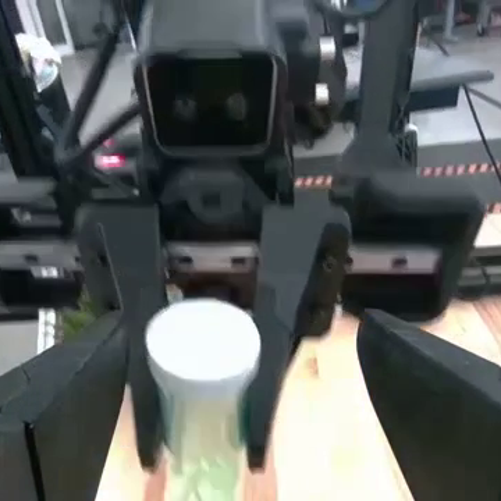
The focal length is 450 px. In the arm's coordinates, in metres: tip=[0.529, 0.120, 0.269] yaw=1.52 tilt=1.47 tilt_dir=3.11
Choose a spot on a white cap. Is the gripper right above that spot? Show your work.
White cap: at (202, 334)
Where the gripper would land: (247, 328)
Gap right in the image ≈ -0.010 m
Gap up in the image ≈ -0.006 m
Image right, in the arm's axes = (cos(yaw), sin(yaw)) = (cos(1.52), sin(1.52)) = (0.051, 0.999)
Image up, in the arm's axes = (-sin(yaw), cos(yaw)) = (-0.999, 0.051)
Move = gap right × image right + gap up × image up = -0.010 × (0.051, 0.999) + (-0.006) × (-0.999, 0.051) = (0.005, -0.010) m
New position = tip + move = (0.529, 0.120) + (0.005, -0.010) = (0.534, 0.110) m
Length of the move = √(0.005² + (-0.010)²) = 0.011 m
Lined up (within 0.02 m)? 0.011 < 0.02, so yes
